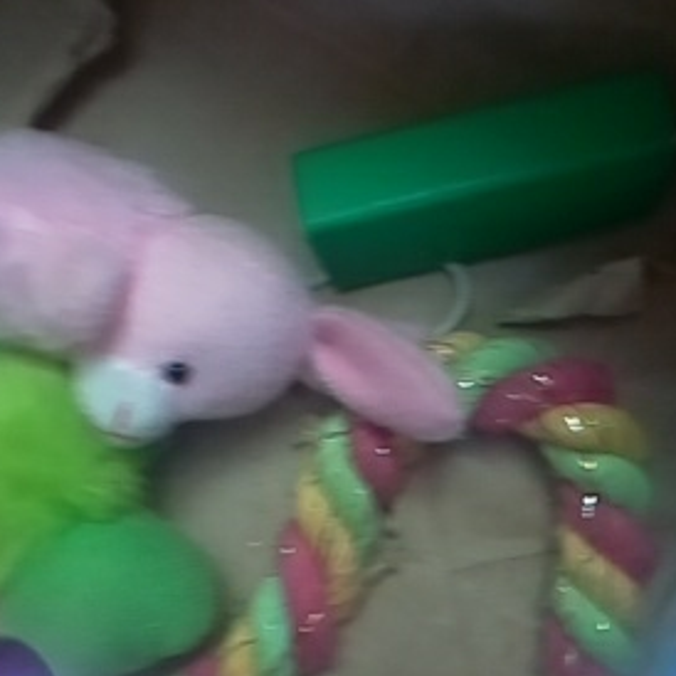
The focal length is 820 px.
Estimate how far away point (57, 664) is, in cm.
12.9
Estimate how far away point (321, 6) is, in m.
0.148
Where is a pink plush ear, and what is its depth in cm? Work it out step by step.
Pixel: (363, 363)
Opposite edges: (366, 415), (404, 340)
Size in the image = sqrt((404 - 366)**2 + (415 - 340)**2) = 84 px
Physical size ~ 1.3 cm
Distance from the camera = focal length * physical size / size in the image = 820 * 1.3 / 84 = 12.7 cm
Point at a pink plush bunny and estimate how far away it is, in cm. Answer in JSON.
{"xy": [57, 247], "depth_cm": 11.5}
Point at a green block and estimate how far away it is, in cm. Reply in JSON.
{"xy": [529, 173], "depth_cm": 12.2}
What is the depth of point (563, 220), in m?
0.137
